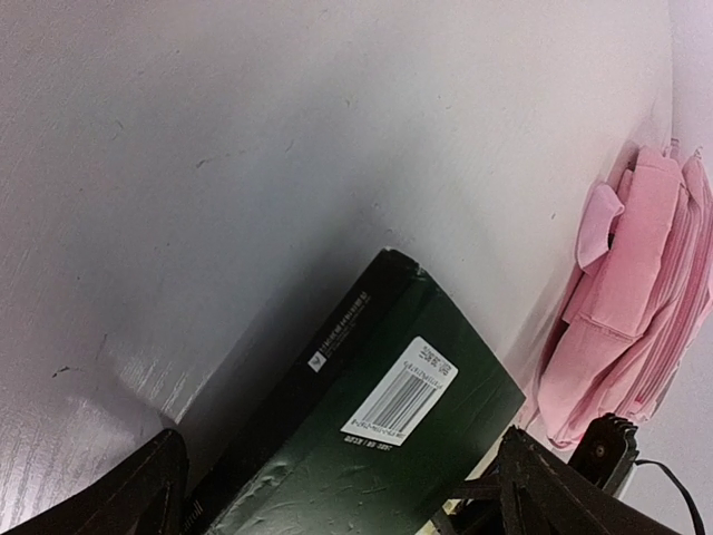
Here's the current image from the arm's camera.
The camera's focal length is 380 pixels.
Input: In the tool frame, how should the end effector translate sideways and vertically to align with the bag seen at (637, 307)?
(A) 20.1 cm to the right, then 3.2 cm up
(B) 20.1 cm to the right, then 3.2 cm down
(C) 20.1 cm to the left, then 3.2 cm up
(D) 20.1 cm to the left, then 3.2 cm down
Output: (B) 20.1 cm to the right, then 3.2 cm down
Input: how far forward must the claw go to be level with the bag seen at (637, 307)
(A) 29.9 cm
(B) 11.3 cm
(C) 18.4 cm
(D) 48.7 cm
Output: (B) 11.3 cm
